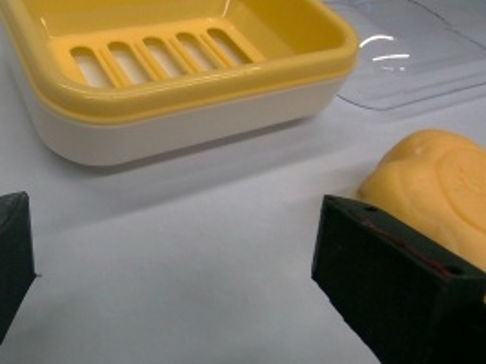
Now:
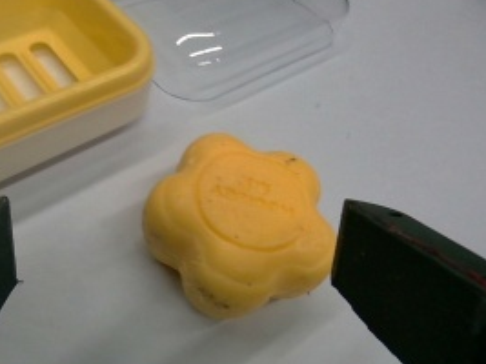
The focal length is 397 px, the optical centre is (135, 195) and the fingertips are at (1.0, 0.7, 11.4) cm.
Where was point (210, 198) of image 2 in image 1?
[456, 188]
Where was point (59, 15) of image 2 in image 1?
[237, 5]
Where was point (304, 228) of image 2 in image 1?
out of view
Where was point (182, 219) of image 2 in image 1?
[426, 205]
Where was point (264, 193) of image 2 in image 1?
out of view
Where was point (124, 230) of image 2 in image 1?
[312, 219]
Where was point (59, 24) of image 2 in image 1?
[236, 14]
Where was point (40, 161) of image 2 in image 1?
[231, 133]
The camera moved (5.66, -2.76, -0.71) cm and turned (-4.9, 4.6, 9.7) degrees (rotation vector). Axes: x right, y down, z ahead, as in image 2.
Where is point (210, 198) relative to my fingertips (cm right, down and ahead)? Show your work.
In image 1: (456, 188)
Lens distortion: small
Corrected for the turn = (456, 188) rotated by (4.9, -4.6, -9.7) degrees = (401, 106)
Parallax in x = 401 - 210 = 191 px
Pixels from centre = 401 - 135 = 266 px
Depth = (focal length * move right - pixels from centre * move ahead) / parallax = (397 * 5.66 - 266 * (-0.71)) / 191 = (2247.02 - (-188.86)) / 191 = 2435.88 / 191 = 12.8 cm
Right of the camera = (x - centre x) * depth / focal length = (210 - 135) * 12.8 / 397 = 2.4 cm
Down from the camera = (y - centre y) * depth / focal length = (198 - 195) * 12.8 / 397 = 0.1 cm
Offset = (right, down, depth) - fingertips = (2.4, 0.1, 12.8) - (1.0, 0.7, 11.4) = (1.4, -0.6, 1.4) cm
Would closing now pinch that exact spot? no
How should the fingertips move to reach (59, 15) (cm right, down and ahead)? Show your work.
In image 1: (237, 5)
Lens distortion: small
Corrected for the turn = (237, 5) rotated by (4.9, -4.6, -9.7) degrees = (171, -48)
Parallax in x = 171 - 59 = 112 px
Pixels from centre = 171 - 135 = 36 px
Depth = (focal length * move right - pixels from centre * move ahead) / parallax = (397 * 5.66 - 36 * (-0.71)) / 112 = (2247.02 - (-25.56)) / 112 = 2272.58 / 112 = 20.3 cm
Right of the camera = (x - centre x) * depth / focal length = (59 - 135) * 20.3 / 397 = -3.9 cm
Down from the camera = (y - centre y) * depth / focal length = (15 - 195) * 20.3 / 397 = -9.2 cm
Offset = (right, down, depth) - fingertips = (-3.9, -9.2, 20.3) - (1.0, 0.7, 11.4) = (-4.9, -9.9, 8.9) cm
Would closing now pinch that exact spot? no
